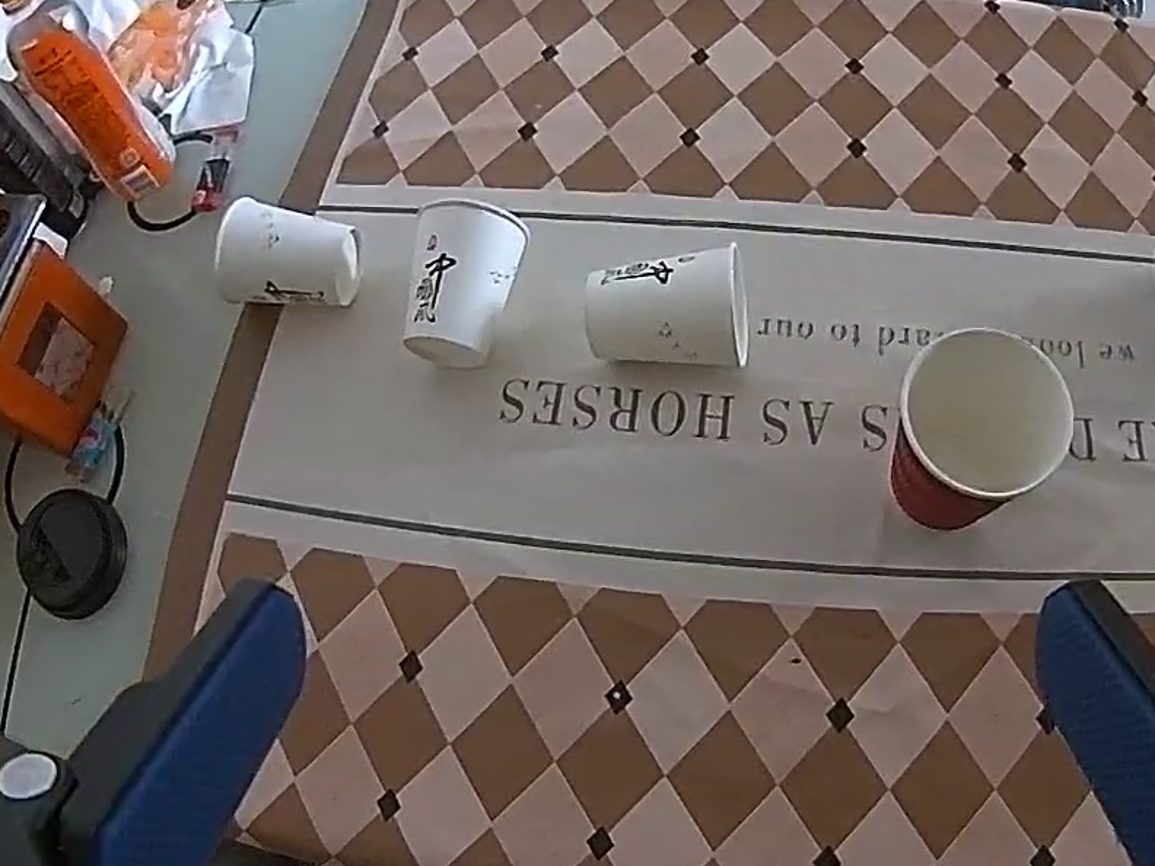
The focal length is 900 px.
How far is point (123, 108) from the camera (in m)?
0.590
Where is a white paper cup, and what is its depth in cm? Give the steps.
Location: (467, 248)
Edges: (429, 358), (481, 203)
Size in the image = sqrt((481 - 429)^2 + (358 - 203)^2) = 163 px
Real size ≈ 10.0 cm
Depth = focal length * real size / size in the image = 900 * 10.0 / 163 = 55.2 cm
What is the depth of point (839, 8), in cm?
70.4
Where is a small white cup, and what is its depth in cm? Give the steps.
Location: (661, 306)
Edges: (585, 325), (745, 304)
Size in the image = sqrt((745 - 585)^2 + (325 - 304)^2) = 161 px
Real size ≈ 9.5 cm
Depth = focal length * real size / size in the image = 900 * 9.5 / 161 = 53.1 cm
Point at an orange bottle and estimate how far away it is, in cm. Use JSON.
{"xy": [54, 50], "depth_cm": 50.7}
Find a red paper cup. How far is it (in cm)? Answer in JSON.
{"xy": [986, 406], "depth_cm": 43.6}
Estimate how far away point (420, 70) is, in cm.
70.0
